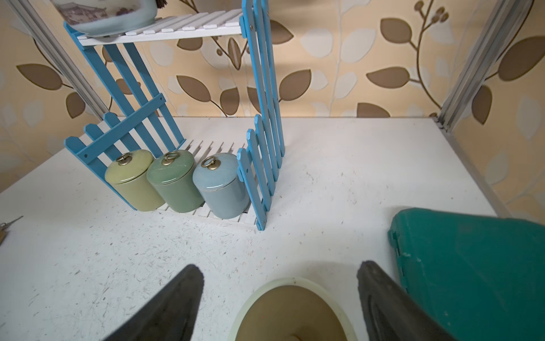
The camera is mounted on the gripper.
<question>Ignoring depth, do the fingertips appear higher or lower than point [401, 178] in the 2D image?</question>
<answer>Lower</answer>
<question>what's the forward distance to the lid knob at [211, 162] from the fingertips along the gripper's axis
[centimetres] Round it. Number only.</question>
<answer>21</answer>
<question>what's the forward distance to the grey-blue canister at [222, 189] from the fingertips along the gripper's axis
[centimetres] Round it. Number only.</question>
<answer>19</answer>
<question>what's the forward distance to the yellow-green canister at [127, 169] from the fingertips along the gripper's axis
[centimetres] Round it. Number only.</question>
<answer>23</answer>
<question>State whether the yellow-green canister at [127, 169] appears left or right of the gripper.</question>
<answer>left</answer>
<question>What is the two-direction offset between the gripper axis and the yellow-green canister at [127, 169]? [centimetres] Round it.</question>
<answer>26 to the left, then 6 down</answer>
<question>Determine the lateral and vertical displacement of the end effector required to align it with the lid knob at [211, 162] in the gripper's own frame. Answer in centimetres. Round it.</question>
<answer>11 to the left, then 4 down</answer>
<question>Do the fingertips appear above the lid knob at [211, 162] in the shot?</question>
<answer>No</answer>
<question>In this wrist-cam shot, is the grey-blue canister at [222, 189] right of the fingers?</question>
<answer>No</answer>
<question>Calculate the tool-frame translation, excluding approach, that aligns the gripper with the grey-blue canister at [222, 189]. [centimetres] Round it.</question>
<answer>9 to the left, then 7 down</answer>
